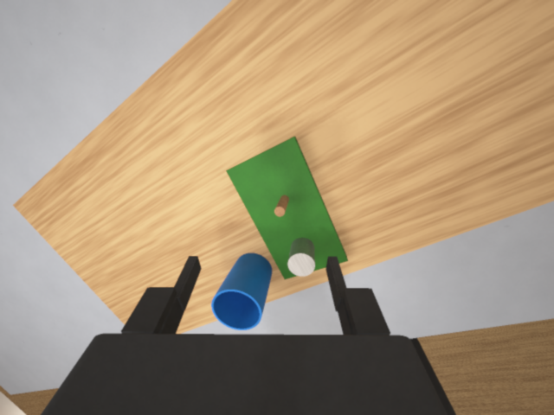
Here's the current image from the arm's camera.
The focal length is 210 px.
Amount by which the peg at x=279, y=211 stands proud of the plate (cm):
3
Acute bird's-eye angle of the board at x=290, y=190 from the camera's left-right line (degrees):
64
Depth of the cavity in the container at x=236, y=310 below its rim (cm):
5
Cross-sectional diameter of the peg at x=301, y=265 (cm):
2
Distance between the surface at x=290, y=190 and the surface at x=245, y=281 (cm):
9
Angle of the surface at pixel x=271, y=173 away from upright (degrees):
90
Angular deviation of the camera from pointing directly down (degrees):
22
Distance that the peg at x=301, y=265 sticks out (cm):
3
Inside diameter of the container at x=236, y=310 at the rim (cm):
4
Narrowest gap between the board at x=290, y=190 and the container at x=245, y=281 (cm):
1
